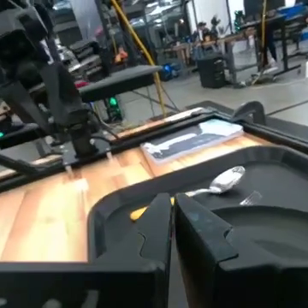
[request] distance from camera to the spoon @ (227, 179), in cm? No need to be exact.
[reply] 44 cm
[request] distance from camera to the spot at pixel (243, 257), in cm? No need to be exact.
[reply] 6 cm
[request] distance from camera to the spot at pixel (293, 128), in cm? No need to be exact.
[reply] 268 cm
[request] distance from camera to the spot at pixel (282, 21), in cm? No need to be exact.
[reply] 423 cm
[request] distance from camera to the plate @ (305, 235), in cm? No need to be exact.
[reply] 31 cm
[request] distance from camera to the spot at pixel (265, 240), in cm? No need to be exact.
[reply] 32 cm
